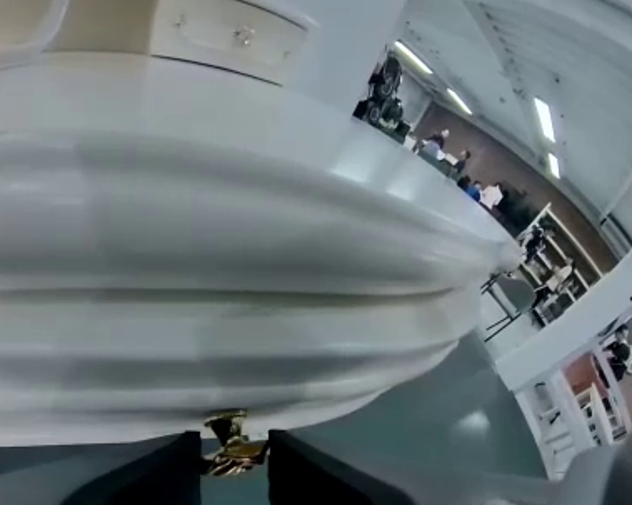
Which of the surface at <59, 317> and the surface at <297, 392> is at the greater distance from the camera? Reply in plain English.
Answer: The surface at <297, 392> is the farther one.
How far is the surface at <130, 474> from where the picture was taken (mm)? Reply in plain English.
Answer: The camera is 38 millimeters from the surface at <130, 474>.
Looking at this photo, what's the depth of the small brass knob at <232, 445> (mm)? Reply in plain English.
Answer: 74 millimeters, roughly.
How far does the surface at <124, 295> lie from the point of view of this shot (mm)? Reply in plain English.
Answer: The camera is 49 millimeters from the surface at <124, 295>.
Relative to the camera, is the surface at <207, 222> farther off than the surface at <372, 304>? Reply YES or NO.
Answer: NO
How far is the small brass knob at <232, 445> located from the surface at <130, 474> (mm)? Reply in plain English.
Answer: Straight line: 43 millimeters.
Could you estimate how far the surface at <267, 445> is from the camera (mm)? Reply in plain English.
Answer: About 78 millimeters.
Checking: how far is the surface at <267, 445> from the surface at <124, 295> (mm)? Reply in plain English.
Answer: They're about 78 millimeters apart.
